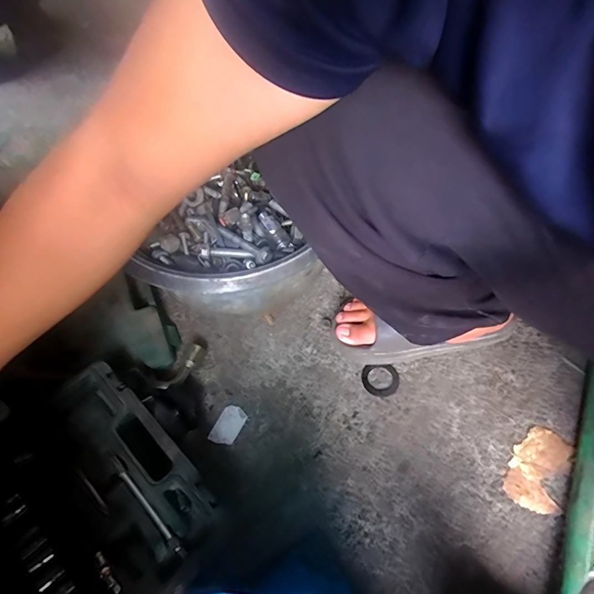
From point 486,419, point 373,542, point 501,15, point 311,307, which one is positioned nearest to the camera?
point 501,15

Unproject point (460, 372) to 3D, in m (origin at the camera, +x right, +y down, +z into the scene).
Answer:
(0.240, 0.111, 0.591)

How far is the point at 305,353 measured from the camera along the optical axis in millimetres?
610

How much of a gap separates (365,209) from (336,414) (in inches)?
14.63

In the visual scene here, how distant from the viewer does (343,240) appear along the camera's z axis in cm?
29.5

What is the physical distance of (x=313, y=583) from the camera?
45.3 cm

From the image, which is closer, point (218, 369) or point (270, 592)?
point (270, 592)

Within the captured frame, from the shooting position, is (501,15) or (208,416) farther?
(208,416)

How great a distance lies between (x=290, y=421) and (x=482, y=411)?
269mm

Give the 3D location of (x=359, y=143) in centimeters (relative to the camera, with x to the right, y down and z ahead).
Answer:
(3.7, -9.0, 23.5)

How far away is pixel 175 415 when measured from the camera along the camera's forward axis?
0.549 meters

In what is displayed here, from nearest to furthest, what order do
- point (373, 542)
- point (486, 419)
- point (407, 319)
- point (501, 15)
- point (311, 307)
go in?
point (501, 15)
point (407, 319)
point (373, 542)
point (486, 419)
point (311, 307)

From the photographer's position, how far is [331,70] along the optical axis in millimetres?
187

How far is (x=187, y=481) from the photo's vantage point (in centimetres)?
44.1

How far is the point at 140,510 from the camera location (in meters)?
0.438

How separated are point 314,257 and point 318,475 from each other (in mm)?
281

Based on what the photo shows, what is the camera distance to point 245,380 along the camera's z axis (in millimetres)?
590

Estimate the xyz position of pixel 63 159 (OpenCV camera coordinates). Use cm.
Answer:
(-16.1, -9.5, 27.7)

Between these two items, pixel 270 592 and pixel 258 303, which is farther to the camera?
pixel 258 303

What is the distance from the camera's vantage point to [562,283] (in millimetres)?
335

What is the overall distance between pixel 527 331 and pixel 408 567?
0.380 meters

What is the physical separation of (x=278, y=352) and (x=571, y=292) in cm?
38.8

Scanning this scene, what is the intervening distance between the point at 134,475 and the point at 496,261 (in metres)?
0.431
